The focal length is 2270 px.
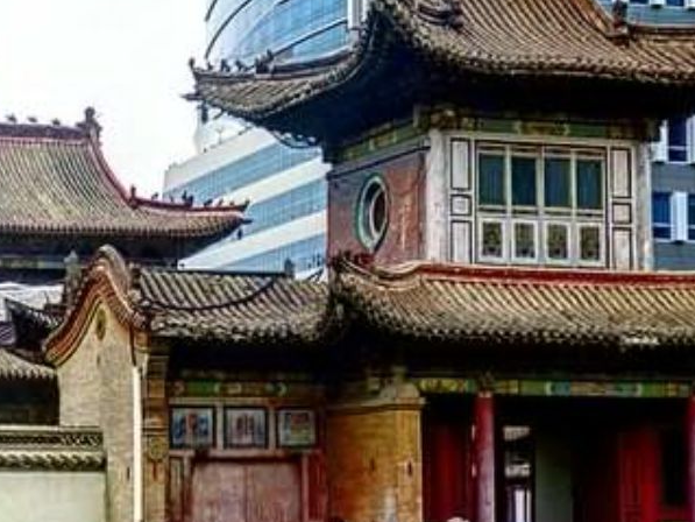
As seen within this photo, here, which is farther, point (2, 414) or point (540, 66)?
point (2, 414)

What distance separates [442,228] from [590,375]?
3279mm

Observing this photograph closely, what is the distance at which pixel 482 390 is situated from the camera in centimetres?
3508

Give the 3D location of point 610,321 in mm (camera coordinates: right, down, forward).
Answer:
(4072, 928, 35278)

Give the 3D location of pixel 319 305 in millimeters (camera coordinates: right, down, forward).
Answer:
(-440, 706, 35789)

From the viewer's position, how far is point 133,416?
1358 inches

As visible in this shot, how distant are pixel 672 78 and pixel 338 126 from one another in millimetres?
5908

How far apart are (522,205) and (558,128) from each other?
144cm

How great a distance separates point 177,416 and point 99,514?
7.55ft

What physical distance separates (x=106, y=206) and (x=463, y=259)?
22.5 meters

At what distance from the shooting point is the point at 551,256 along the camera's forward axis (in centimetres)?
3697

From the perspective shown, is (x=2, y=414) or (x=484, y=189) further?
(x=2, y=414)

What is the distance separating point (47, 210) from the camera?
2213 inches

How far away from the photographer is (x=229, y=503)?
35562 millimetres

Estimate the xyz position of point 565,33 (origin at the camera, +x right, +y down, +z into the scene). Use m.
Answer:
(3.65, -3.82, 38.13)

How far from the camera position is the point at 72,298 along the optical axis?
37.9m

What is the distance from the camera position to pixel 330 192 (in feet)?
131

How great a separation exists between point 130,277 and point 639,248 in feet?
28.3

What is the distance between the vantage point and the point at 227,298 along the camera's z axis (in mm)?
35565

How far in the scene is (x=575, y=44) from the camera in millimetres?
37576
